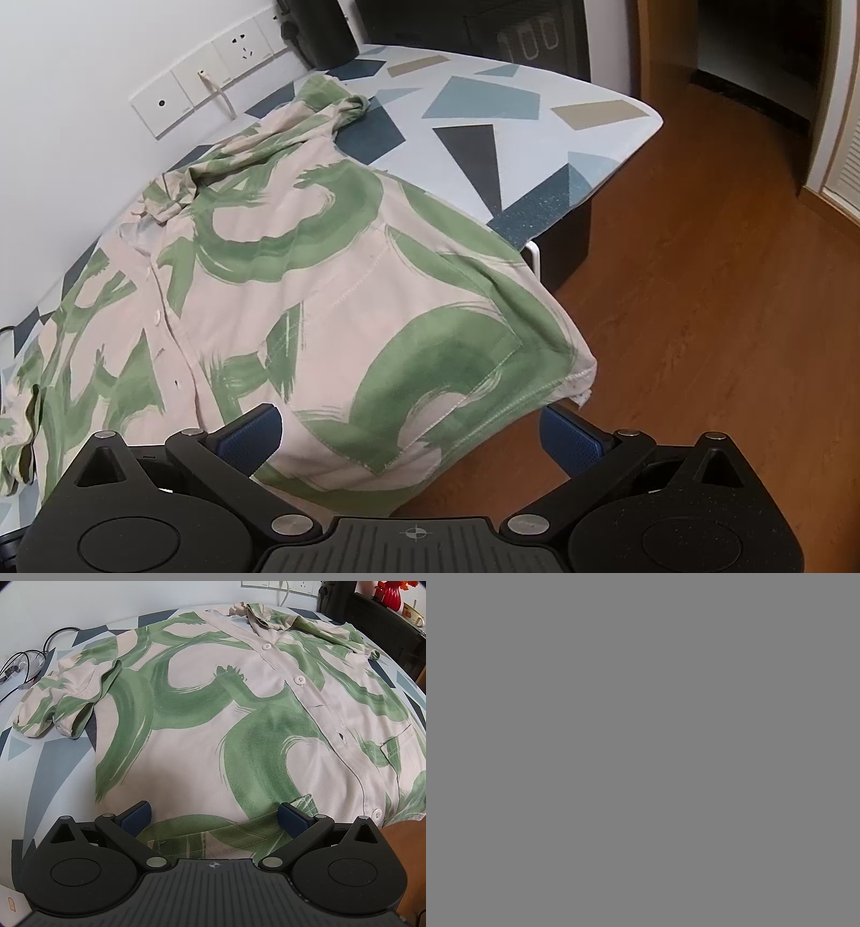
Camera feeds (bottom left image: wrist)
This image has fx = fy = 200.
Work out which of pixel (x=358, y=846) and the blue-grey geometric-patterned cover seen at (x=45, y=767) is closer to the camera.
Pixel (x=358, y=846)
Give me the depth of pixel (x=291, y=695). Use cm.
19.6 centimetres
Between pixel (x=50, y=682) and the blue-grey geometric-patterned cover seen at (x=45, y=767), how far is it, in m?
0.182 metres
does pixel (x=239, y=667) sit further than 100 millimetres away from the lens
Yes
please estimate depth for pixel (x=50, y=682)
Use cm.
23.6 centimetres
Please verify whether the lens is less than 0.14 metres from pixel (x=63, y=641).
No
